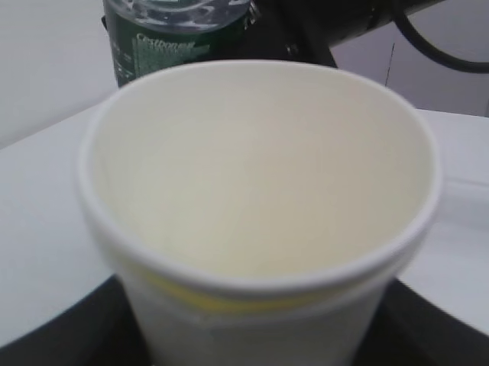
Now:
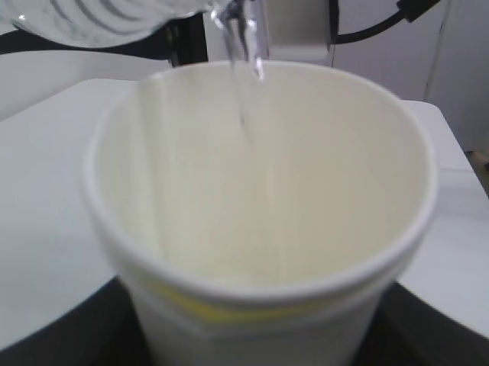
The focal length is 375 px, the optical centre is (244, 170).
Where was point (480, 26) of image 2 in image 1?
out of view
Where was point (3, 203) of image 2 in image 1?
[71, 189]
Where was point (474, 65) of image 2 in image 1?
out of view
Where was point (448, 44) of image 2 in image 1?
out of view
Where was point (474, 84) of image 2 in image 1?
out of view
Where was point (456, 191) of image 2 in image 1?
out of view
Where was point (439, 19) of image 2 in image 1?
out of view
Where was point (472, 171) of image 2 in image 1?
out of view
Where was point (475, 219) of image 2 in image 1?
out of view
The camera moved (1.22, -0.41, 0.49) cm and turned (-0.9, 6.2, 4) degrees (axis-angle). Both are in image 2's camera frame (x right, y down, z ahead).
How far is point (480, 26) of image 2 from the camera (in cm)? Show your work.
In image 1: out of view, so can't triangulate
Estimated depth ≈ 114.6 cm
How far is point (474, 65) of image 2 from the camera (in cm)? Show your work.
In image 1: out of view, so can't triangulate
Estimated depth ≈ 120.7 cm
